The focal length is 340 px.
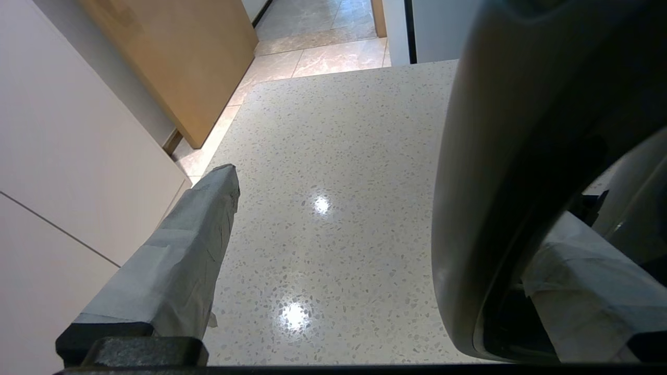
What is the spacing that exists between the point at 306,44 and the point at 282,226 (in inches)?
92.60

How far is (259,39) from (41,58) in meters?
1.84

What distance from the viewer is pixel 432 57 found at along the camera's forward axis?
1627 mm

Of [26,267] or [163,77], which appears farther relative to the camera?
[163,77]

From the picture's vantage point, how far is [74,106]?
1195 millimetres

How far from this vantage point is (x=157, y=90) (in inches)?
65.76

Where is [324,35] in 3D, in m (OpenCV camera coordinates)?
(-0.073, -1.132, 2.432)

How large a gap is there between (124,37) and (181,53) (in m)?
0.34

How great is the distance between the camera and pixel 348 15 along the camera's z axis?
251.9 centimetres

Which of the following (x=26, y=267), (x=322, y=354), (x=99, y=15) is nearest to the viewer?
(x=322, y=354)

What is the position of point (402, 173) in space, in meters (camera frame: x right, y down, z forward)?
(0.068, -0.019, 0.340)

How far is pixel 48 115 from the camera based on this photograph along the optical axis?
111.5 centimetres

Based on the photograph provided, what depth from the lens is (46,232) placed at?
1110 millimetres

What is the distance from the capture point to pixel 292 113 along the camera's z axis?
1.514 feet

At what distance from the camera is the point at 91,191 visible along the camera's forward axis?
1.25 metres

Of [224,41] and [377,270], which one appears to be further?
[224,41]

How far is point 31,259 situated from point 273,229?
1.17 metres

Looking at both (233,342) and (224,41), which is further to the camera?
(224,41)

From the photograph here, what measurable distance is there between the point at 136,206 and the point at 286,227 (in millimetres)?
1355

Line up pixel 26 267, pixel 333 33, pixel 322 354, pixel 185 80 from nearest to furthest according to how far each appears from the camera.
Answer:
pixel 322 354, pixel 26 267, pixel 185 80, pixel 333 33

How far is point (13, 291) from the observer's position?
1028 millimetres

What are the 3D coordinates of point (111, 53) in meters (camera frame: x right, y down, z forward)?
(-1.034, -0.644, 1.555)

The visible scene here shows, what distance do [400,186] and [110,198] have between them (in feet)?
4.50
